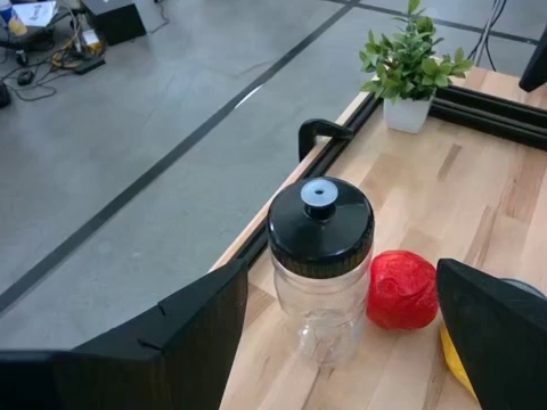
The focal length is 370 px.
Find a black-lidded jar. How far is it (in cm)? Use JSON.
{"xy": [321, 212], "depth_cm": 21.2}
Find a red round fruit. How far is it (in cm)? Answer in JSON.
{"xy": [402, 308], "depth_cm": 33.9}
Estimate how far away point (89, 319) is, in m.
1.326
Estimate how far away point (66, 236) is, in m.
1.578
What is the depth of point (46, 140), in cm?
200.7
